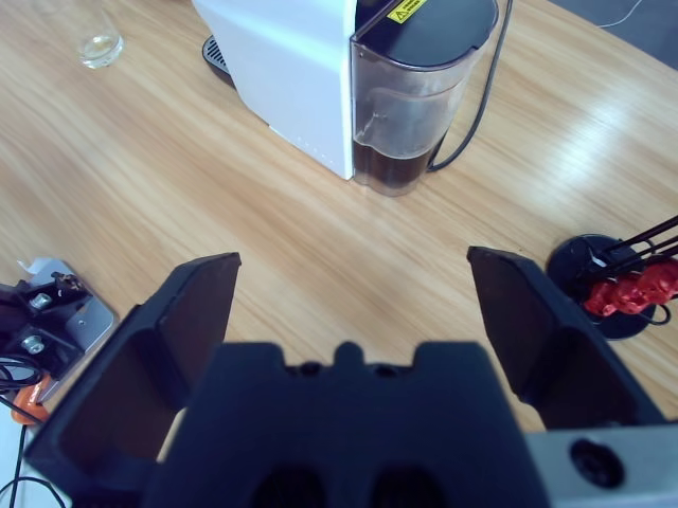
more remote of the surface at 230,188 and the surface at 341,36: the surface at 230,188
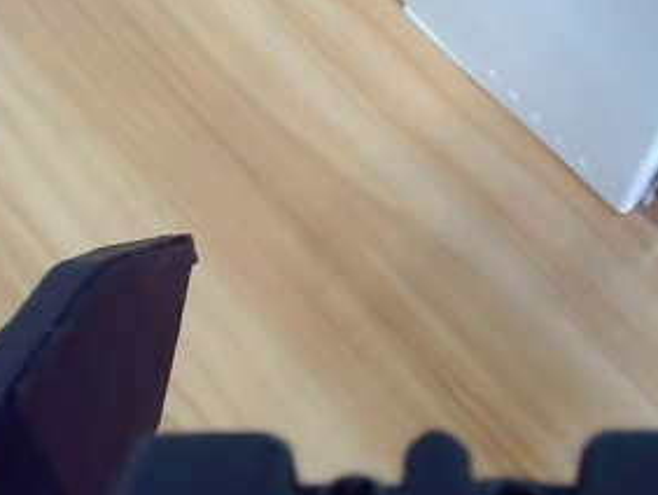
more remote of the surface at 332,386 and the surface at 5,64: the surface at 5,64
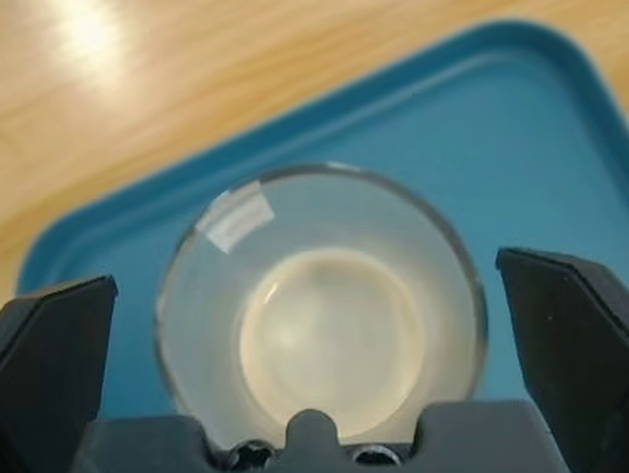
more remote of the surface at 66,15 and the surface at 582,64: the surface at 66,15
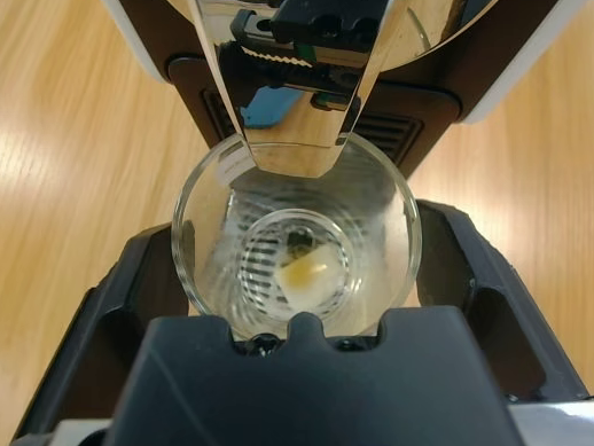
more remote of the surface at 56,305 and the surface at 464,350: the surface at 56,305
